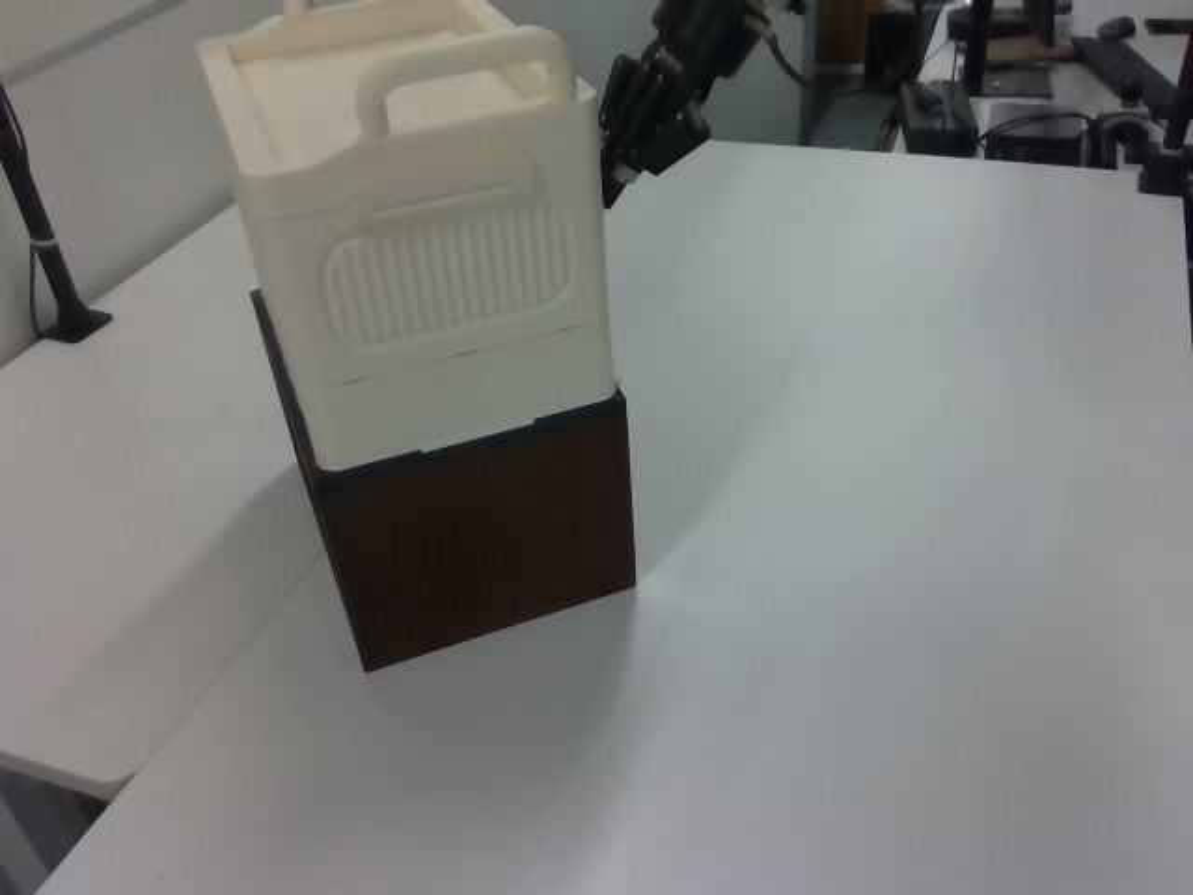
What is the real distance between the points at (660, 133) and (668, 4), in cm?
9.0
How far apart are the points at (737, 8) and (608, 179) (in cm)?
15.2
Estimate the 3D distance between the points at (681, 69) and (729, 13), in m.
0.051
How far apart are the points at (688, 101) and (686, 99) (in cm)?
0.3
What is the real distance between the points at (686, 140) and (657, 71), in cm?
5.8
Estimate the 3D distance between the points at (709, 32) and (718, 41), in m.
0.009
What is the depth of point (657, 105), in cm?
82.7
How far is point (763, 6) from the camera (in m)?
0.803
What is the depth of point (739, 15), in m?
0.806
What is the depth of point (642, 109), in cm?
83.0
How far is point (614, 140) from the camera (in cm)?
86.6
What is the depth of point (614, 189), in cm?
85.7
